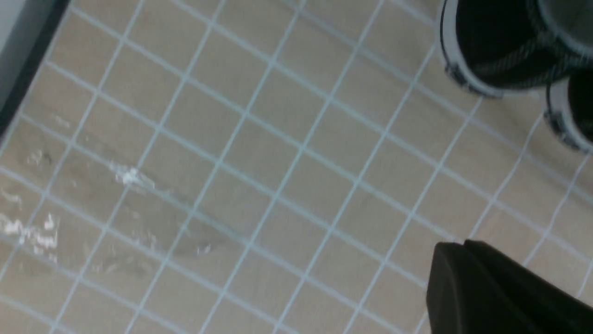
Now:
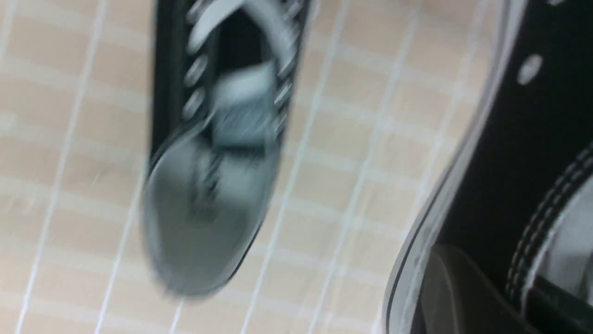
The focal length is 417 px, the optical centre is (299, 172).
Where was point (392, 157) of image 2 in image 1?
hidden
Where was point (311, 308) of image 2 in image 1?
out of view
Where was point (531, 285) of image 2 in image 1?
on the gripper
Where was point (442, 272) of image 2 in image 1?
on the gripper
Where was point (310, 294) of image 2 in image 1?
out of view
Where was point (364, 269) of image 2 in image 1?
out of view
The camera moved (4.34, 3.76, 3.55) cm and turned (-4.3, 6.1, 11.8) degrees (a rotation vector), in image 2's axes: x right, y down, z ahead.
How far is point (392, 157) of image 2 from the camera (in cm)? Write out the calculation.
Same point in image 1: hidden, so can't triangulate
Depth by eye ≈ 30.4 cm
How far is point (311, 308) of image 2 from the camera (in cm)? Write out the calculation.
Same point in image 1: out of view, so can't triangulate
Depth by eye ≈ 30.8 cm
